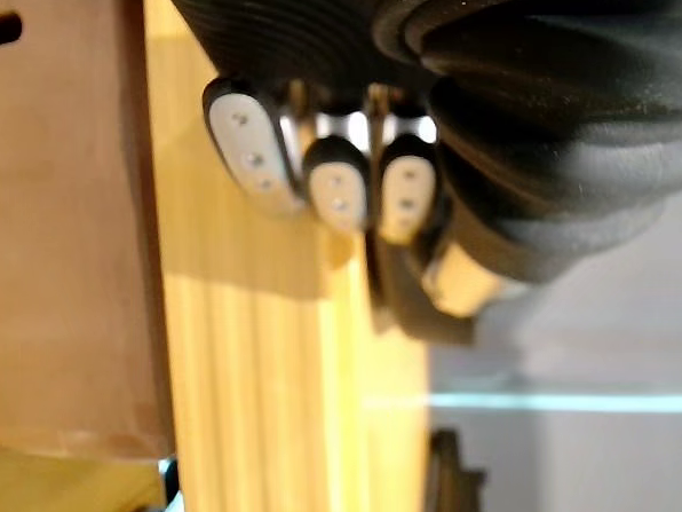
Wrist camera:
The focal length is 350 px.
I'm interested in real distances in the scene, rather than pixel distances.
- Distance from the spot at <611, 107> to the spot at <161, 7>?
- roughly 0.173 metres
- Figure out whether the spot at <453, 488> or the spot at <271, 65> is nearer the camera.
- I'd say the spot at <271, 65>.
- What's the depth of the spot at <361, 49> in this frame?
- 0.078 metres, roughly.
- The spot at <250, 486> closer than 0.09 metres to the lens? Yes or no?
- No.
- what depth is the spot at <611, 107> at
- 0.047 metres.
- How far would I have to move to get from the spot at <271, 65> to the spot at <232, 313> in a straight line?
- roughly 0.107 metres
- The spot at <250, 486> from the spot at <453, 488>, distance?
- Estimated: 0.210 metres.
- What's the distance to the spot at <232, 313> from the camera position?
- Roughly 0.157 metres.
